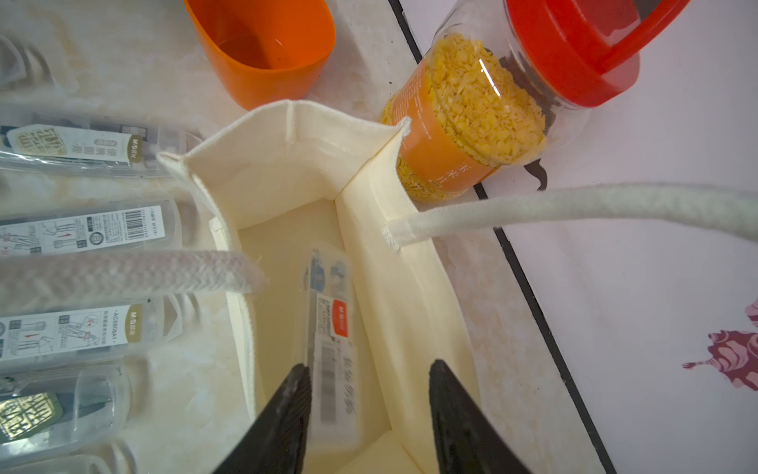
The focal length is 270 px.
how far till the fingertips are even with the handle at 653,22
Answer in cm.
10.6
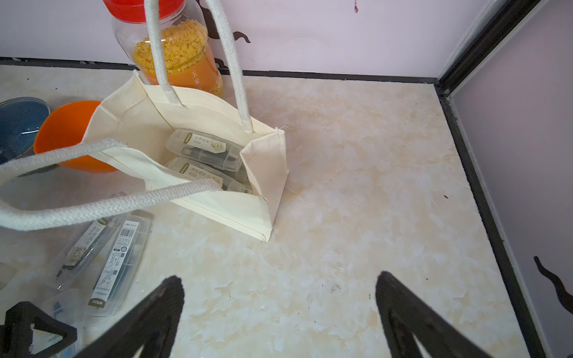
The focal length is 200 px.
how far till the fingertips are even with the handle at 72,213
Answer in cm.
4.7
